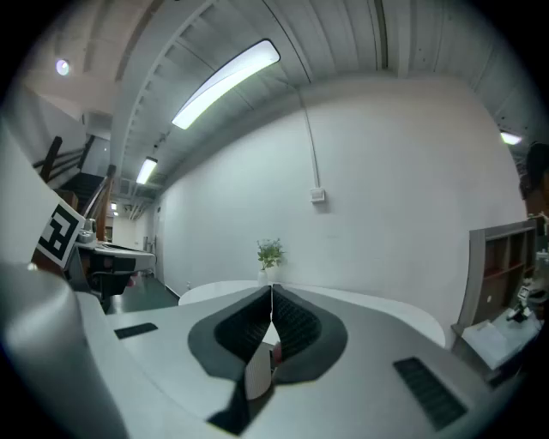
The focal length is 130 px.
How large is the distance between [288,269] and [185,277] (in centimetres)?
154.8

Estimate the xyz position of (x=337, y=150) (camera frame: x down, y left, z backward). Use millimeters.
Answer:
(-469, -421, -759)

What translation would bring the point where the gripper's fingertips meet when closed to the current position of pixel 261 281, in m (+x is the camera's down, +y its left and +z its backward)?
(0.307, 0.072, -0.609)

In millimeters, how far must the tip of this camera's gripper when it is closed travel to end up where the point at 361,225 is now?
740

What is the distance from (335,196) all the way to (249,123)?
1241mm

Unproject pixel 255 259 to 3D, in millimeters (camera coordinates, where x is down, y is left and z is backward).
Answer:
(302, 150, -972)

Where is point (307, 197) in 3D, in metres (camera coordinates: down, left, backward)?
(-0.149, -0.216, -0.830)

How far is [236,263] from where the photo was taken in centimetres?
106.0

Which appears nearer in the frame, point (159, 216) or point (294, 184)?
point (294, 184)

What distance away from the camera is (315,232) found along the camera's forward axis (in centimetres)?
78.0

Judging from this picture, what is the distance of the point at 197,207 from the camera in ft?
4.892

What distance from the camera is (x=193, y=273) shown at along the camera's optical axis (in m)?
1.401

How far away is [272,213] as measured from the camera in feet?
3.108

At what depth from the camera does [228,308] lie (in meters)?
0.072

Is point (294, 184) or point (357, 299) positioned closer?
point (357, 299)

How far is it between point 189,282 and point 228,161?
160.5 centimetres

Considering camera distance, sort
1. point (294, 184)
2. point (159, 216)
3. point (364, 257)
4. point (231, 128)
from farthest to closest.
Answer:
point (159, 216) → point (231, 128) → point (294, 184) → point (364, 257)

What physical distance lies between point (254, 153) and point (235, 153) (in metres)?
0.282

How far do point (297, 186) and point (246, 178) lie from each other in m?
0.497

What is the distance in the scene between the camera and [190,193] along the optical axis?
65.57 inches

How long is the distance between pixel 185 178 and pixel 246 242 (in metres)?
1.706

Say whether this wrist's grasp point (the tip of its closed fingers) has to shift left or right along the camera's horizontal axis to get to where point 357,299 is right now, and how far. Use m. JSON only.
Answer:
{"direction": "right", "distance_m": 0.394}

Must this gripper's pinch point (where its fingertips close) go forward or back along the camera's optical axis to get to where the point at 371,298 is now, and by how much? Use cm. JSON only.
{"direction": "forward", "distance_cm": 36.3}

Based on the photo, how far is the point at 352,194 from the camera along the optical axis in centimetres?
69.2

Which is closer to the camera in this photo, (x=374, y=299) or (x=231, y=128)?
(x=374, y=299)

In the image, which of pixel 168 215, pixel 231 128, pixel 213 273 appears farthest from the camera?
pixel 168 215

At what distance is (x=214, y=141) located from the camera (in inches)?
60.42
